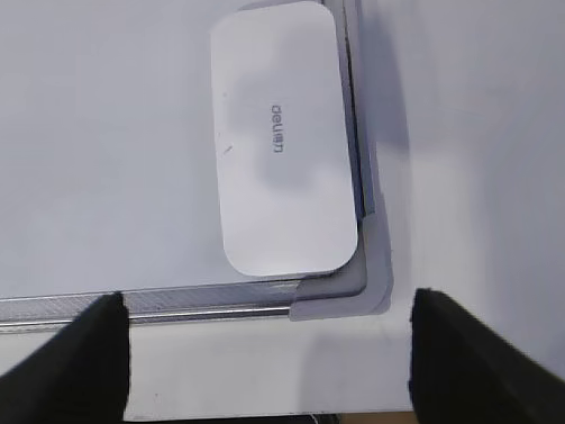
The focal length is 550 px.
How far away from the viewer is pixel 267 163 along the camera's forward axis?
0.25 metres

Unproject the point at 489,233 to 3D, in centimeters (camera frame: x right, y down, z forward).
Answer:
(10.2, 1.0, 27.4)

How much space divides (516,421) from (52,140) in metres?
0.28

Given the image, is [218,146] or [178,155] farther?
[178,155]

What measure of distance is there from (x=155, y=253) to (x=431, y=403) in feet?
0.65

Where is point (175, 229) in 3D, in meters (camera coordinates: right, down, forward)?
(-0.055, 0.009, 0.283)

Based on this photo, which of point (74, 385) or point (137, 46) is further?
point (137, 46)

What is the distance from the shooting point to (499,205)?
0.28 m

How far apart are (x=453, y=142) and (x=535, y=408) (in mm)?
223

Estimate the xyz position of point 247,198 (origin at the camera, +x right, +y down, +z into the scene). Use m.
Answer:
(-0.016, -0.006, 0.251)

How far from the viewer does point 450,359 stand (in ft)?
0.32

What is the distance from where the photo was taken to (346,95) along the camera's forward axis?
282 millimetres

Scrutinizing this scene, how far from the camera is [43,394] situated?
0.263 ft

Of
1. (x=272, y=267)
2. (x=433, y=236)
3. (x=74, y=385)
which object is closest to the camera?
(x=74, y=385)

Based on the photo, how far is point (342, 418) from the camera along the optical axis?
272 millimetres

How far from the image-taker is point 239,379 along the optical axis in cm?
27.5

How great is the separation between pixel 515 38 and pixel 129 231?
0.22 meters

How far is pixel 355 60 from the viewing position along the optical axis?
0.28 m

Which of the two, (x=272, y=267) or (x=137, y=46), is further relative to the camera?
(x=137, y=46)

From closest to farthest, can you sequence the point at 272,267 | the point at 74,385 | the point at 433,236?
the point at 74,385 → the point at 272,267 → the point at 433,236

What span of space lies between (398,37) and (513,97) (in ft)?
0.22

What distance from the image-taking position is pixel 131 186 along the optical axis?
0.29 meters

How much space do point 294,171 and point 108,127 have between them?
0.375 feet
